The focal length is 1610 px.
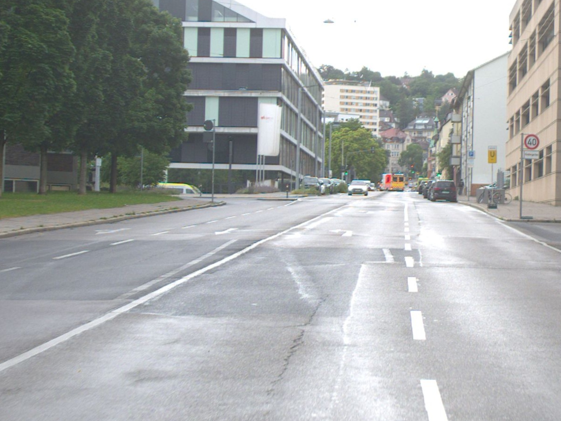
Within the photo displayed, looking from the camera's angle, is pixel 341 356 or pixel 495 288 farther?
pixel 495 288

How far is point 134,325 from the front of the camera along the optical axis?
16.1 meters

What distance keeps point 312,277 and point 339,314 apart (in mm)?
6022

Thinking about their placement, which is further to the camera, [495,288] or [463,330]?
[495,288]

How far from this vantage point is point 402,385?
11.8 metres

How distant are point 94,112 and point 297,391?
222 ft

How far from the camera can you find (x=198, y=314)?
1756 centimetres

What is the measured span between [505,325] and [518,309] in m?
2.04

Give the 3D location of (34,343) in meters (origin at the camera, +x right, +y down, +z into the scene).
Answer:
(-2.20, 1.18, 14.43)

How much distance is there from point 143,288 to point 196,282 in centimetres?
116

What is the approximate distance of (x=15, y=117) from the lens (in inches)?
2645

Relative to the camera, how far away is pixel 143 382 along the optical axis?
39.1 feet

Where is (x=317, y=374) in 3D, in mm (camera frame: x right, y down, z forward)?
(284, 1246, 12366)

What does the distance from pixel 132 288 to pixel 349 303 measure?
3559mm

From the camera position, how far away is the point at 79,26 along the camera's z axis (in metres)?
68.5

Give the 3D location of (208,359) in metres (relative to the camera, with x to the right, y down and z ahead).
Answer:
(-0.60, 1.24, 13.45)

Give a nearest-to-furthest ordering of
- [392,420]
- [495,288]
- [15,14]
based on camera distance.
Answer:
1. [392,420]
2. [495,288]
3. [15,14]

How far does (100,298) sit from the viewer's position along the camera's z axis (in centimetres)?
1948

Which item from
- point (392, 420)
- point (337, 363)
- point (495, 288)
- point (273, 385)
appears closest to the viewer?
point (392, 420)

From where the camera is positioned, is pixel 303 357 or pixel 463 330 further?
pixel 463 330

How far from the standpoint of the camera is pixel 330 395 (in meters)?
11.5

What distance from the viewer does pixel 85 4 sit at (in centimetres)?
7003

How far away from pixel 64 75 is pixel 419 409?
2283 inches
